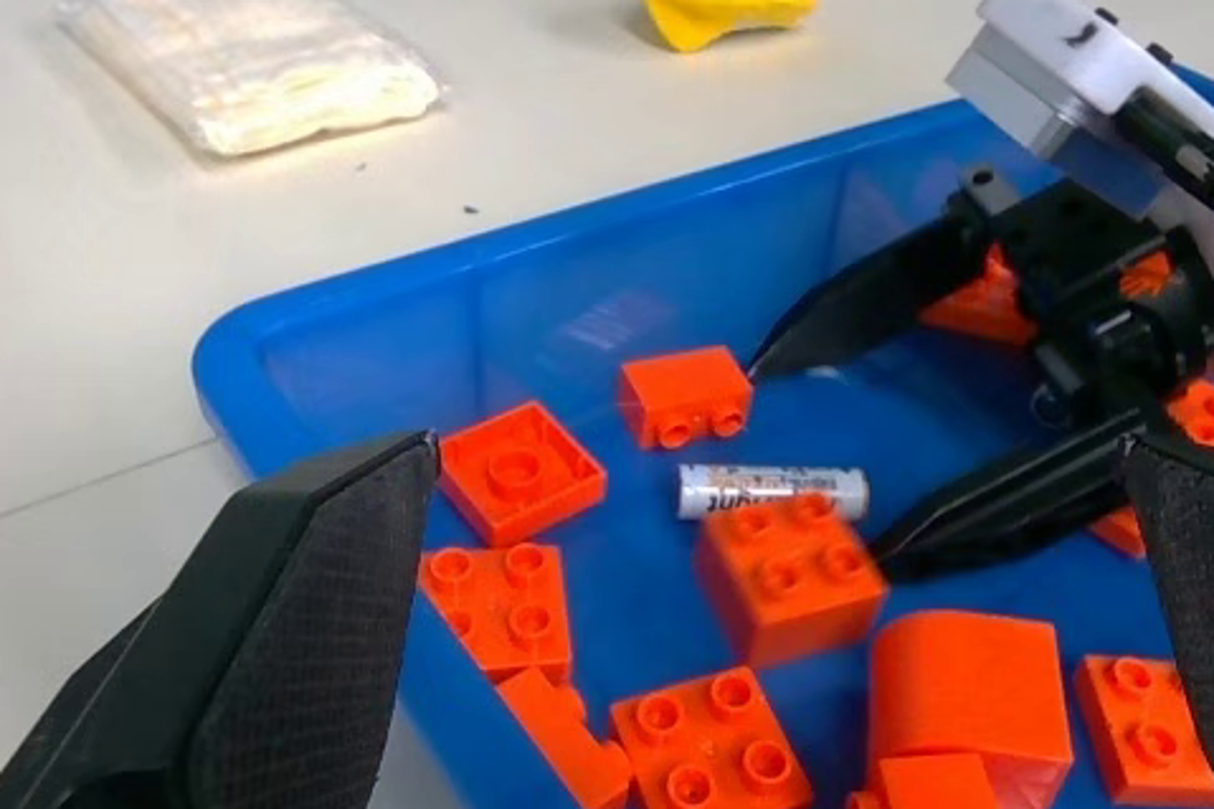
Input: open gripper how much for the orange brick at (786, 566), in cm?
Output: 3.3 cm
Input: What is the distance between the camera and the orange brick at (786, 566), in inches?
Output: 8.1 in
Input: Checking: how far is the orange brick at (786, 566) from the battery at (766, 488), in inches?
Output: 1.1 in
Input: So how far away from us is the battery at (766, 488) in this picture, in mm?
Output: 231 mm
